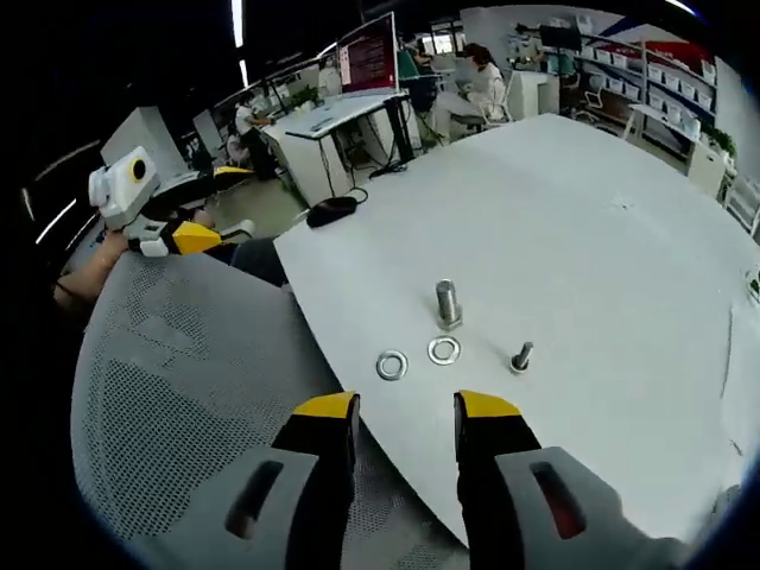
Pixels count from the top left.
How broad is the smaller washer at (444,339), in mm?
~35 mm
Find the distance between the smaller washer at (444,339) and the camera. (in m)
~0.271 m
